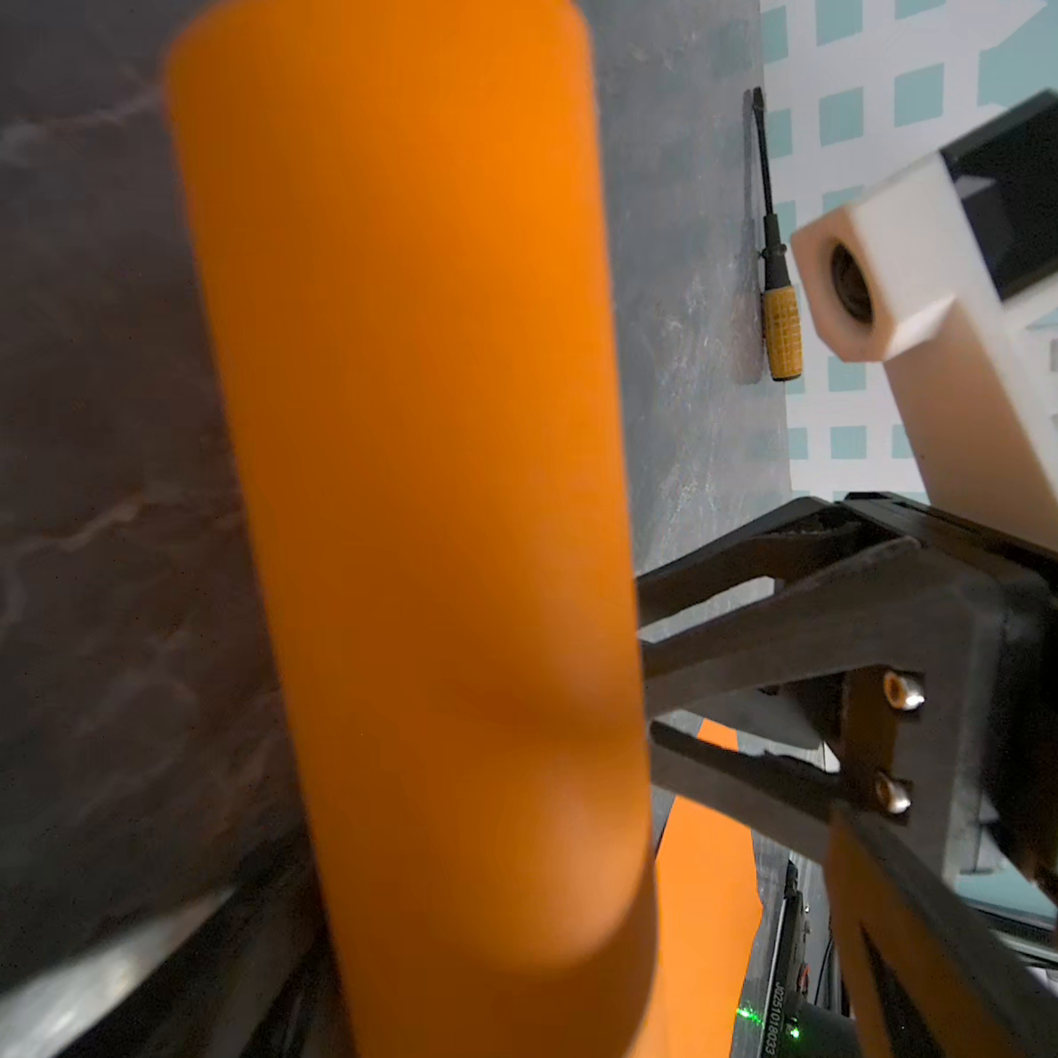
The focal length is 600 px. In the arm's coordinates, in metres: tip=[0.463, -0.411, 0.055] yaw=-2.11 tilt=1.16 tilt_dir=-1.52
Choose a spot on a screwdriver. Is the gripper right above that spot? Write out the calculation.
Screwdriver: at (779, 324)
Spot straight below the gripper: (404, 811)
Error right in the picture ≈ 0.302 m
Error up in the picture ≈ 0.185 m
Picture right, in the arm's axes = (cos(yaw), sin(yaw)) = (cos(-2.11), sin(-2.11)) = (-0.513, -0.858)
Picture up, in the arm's axes = (-sin(yaw), cos(yaw)) = (0.858, -0.513)
Move = error right × picture right + error up × picture up = 0.302 × (-0.513, -0.858) + 0.185 × (0.858, -0.513) = (0.004, -0.354) m
Target = tip + move = (0.463, -0.411) + (0.004, -0.354) = (0.467, -0.765) m
Length of the move = √(0.004² + (-0.354)²) = 0.354 m
Lined up (within 0.02 m)? 0.354 ≥ 0.02, so no
